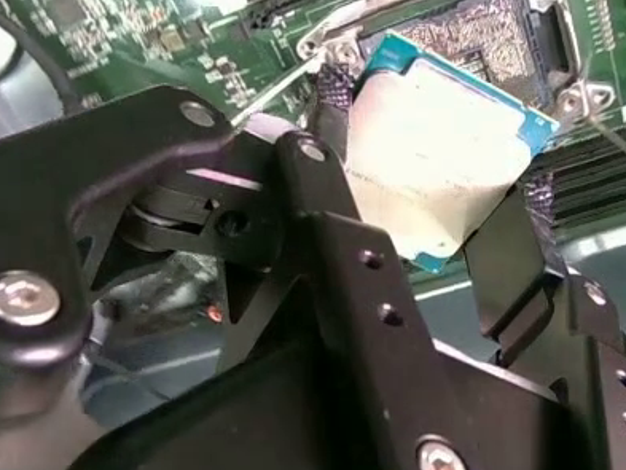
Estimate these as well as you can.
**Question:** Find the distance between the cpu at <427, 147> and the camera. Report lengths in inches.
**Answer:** 5.5 inches

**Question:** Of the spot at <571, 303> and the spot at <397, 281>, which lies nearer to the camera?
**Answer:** The spot at <397, 281>

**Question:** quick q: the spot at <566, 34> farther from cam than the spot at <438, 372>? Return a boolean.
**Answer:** True

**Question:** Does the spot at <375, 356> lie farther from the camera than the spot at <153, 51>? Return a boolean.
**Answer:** False

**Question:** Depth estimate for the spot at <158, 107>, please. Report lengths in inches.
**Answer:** 4.0 inches

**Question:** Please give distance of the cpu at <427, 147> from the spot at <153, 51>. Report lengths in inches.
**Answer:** 5.2 inches

